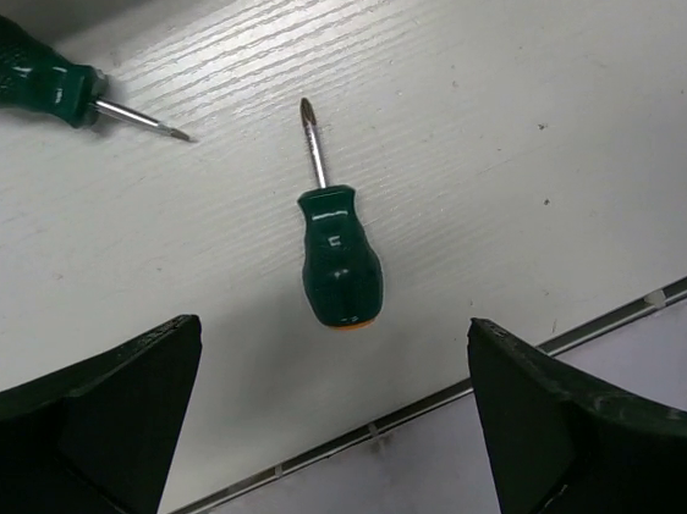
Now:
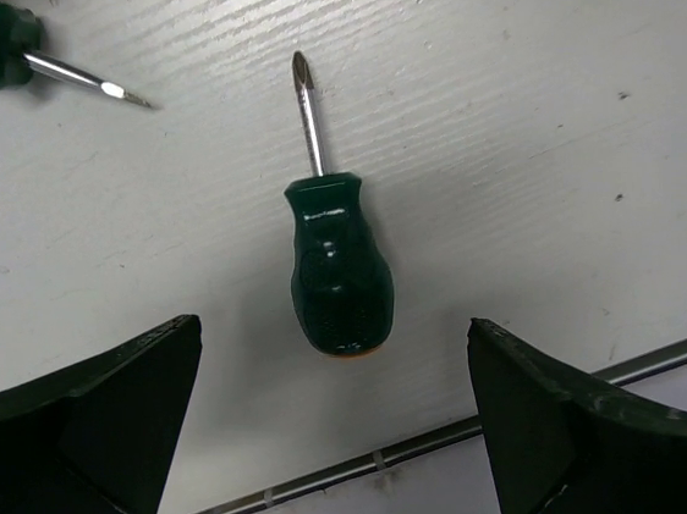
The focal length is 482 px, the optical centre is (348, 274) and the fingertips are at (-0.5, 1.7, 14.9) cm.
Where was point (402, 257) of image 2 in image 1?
[386, 253]
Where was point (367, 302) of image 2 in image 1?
[363, 284]
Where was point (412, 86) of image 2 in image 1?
[388, 122]
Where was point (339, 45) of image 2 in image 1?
[333, 93]
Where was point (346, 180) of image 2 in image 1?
[344, 189]
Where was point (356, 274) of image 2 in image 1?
[354, 261]
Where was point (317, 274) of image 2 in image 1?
[324, 261]
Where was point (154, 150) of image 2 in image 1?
[190, 174]
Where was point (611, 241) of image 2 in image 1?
[544, 235]
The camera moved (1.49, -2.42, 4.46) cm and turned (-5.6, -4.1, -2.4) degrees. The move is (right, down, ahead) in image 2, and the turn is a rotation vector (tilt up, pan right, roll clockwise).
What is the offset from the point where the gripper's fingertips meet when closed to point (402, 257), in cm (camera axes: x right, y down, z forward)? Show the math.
Same point in image 1: (386, 253)
Lens distortion: small
Corrected for the turn = (386, 253) rotated by (5.6, 4.1, 2.4) degrees = (423, 207)
Disparity in y = 207 - 257 = -50 px
Pixels from centre = 207 - 274 = -67 px
Depth = (focal length × move down - pixels from centre × move ahead) / disparity = (482 × (-2.42) - (-67) × 4.46) / (-50) = (-1166.44 - (-298.82)) / (-50) = -867.62 / (-50) = 17.4 cm
Right of the camera = (x - centre x) × depth / focal length = (402 - 348) × 17.4 / 482 = 1.9 cm
Down from the camera = (y - centre y) × depth / focal length = (257 - 274) × 17.4 / 482 = -0.6 cm
From the fingertips = (right, down, depth) - fingertips = (1.9, -0.6, 17.4) - (-0.5, 1.7, 14.9) = (2.4, -2.3, 2.5) cm
Between the fingers? no
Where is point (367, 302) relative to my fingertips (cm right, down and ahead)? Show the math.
Same point in image 1: (363, 284)
Lens distortion: small
Corrected for the turn = (363, 284) rotated by (5.6, 4.1, 2.4) degrees = (398, 238)
Disparity in y = 238 - 302 = -64 px
Pixels from centre = 238 - 274 = -36 px
Depth = (focal length × move down - pixels from centre × move ahead) / disparity = (482 × (-2.42) - (-36) × 4.46) / (-64) = (-1166.44 - (-160.56)) / (-64) = -1005.88 / (-64) = 15.7 cm
Right of the camera = (x - centre x) × depth / focal length = (367 - 348) × 15.7 / 482 = 0.6 cm
Down from the camera = (y - centre y) × depth / focal length = (302 - 274) × 15.7 / 482 = 0.9 cm
From the fingertips = (right, down, depth) - fingertips = (0.6, 0.9, 15.7) - (-0.5, 1.7, 14.9) = (1.1, -0.8, 0.8) cm
Between the fingers? maybe
